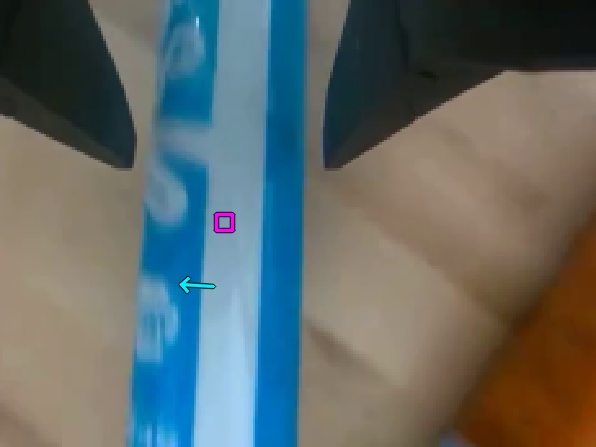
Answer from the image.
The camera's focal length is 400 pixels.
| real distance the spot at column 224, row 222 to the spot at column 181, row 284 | 2 centimetres. |
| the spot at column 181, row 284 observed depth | 9 centimetres. |
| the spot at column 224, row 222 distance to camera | 9 centimetres. |
